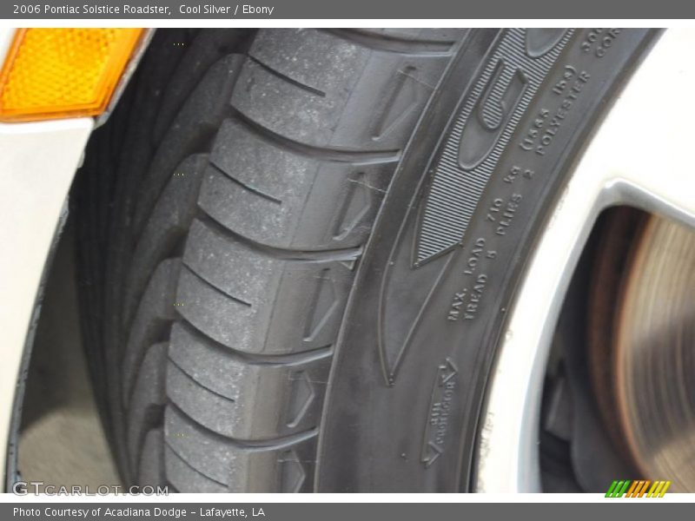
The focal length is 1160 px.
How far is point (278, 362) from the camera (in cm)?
46.8
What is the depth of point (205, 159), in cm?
45.6
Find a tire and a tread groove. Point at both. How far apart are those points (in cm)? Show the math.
Tire: at (320, 247), depth ~ 45.3 cm
Tread groove: at (316, 150), depth ~ 43.8 cm
Difference across the image ~ 3.6 cm
Depth difference = 45.3 - 43.8 = 1.5 cm
Total distance = sqrt(difference across the image**2 + depth difference**2) = sqrt(3.6**2 + 1.5**2) = 3.9 cm
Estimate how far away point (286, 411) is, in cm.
47.8
